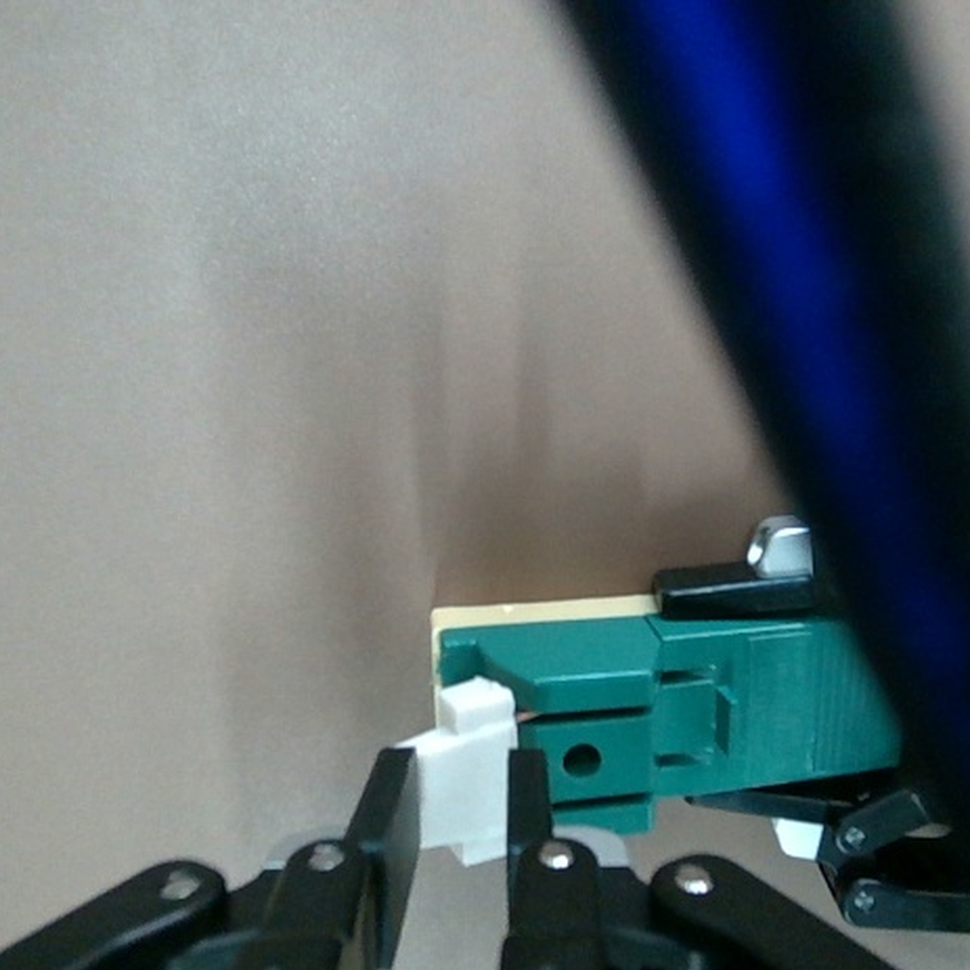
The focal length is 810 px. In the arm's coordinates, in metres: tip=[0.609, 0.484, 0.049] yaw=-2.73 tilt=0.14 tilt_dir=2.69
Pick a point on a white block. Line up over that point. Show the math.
White block: at (459, 788)
Going straight down, the gripper lands at: (460, 801)
Offset right in the image ≈ -0.001 m
Offset up in the image ≈ 0.004 m
Image right, in the arm's axes = (cos(yaw), sin(yaw)) = (cos(-2.73), sin(-2.73)) = (-0.916, -0.400)
Image up, in the arm's axes = (-sin(yaw), cos(yaw)) = (0.400, -0.916)
Move = offset right × image right + offset up × image up = -0.001 × (-0.916, -0.400) + 0.004 × (0.400, -0.916) = (0.003, -0.003) m
New position = tip + move = (0.609, 0.484) + (0.003, -0.003) = (0.612, 0.481) m
Length of the move = √(0.003² + (-0.003)²) = 0.004 m
Lined up before the move (within 0.02 m)? 0.004 < 0.02, so yes
